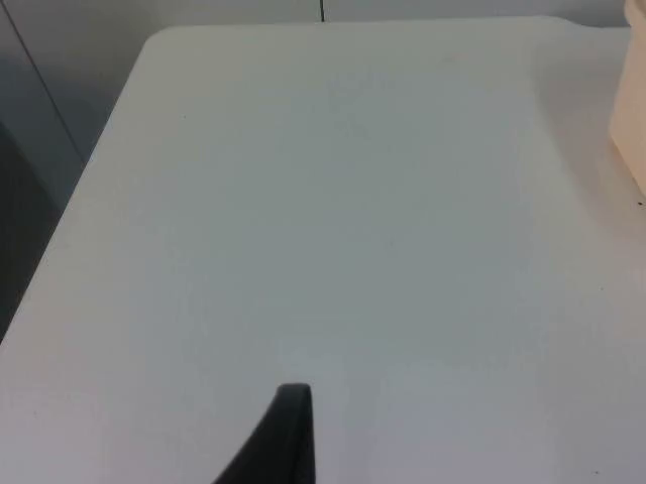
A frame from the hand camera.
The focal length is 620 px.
Q1. How far does the spot at pixel <476, 150> lie from the point of view of this shot?
A1. ~23.0 inches

Q2. The spot at pixel <443, 241> is how far from the camera?
A2. ~20.1 inches

Q3. which of the spot at pixel <392, 244> and the spot at pixel <549, 454> does the camera see from farther away
A3. the spot at pixel <392, 244>

Q4. Distance from camera: which is greater, the spot at pixel <185, 391> or the spot at pixel <572, 218>?
A4. the spot at pixel <572, 218>

Q5. Depth of the spot at pixel <78, 210> from the viewer?
A5. ~22.2 inches

